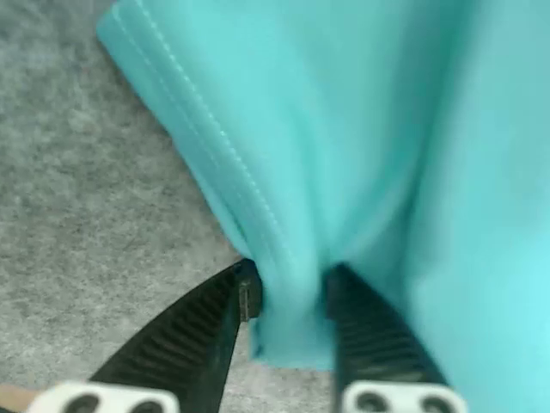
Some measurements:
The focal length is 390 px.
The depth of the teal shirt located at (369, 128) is 0.11 metres.
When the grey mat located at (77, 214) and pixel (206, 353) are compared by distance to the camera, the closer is pixel (206, 353).
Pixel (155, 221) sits 0.11 metres from the camera.
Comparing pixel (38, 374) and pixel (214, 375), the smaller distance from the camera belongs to pixel (214, 375).
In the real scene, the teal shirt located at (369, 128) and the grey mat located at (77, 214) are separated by 0.09 metres, point to point.
